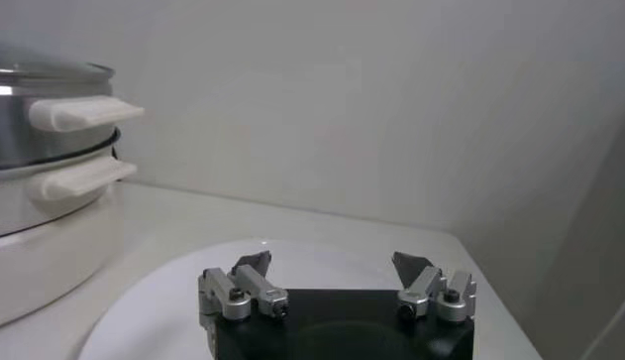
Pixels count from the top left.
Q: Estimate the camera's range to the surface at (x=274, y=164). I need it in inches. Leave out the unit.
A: 23.1
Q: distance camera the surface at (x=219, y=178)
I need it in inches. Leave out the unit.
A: 23.9
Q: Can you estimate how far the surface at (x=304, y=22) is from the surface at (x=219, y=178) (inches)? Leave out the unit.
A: 12.1
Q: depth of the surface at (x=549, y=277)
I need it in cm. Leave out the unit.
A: 59.5
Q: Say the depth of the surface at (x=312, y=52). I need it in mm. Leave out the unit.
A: 523
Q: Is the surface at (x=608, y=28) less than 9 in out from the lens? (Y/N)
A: N
